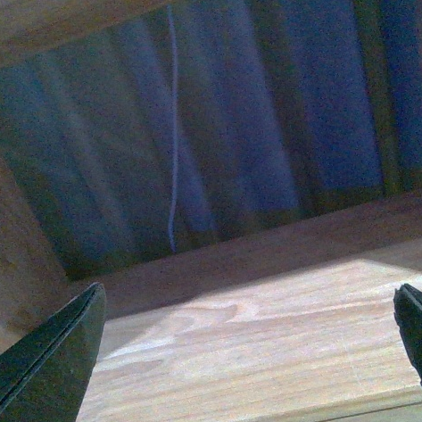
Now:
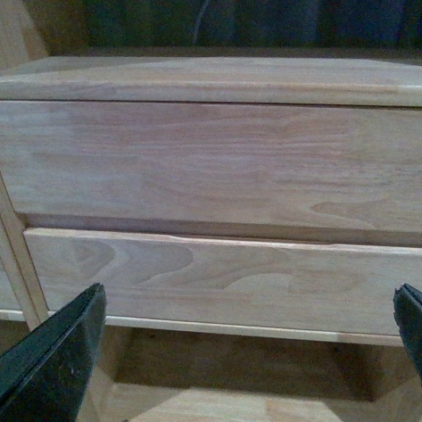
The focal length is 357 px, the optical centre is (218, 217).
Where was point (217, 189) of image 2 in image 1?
out of view
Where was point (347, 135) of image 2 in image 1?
out of view
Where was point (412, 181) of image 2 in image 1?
out of view
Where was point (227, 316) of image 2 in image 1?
out of view
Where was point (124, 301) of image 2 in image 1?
out of view
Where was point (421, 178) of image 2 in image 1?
out of view
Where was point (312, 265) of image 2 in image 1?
out of view
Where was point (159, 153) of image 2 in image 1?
out of view
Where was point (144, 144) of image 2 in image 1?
out of view
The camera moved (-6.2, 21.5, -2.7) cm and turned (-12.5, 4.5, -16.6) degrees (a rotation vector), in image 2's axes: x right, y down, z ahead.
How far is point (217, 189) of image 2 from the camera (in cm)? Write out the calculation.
Same point in image 1: out of view, so can't triangulate
Depth ≈ 37.3 cm
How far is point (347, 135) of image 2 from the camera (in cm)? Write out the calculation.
Same point in image 1: out of view, so can't triangulate
Depth ≈ 32.7 cm
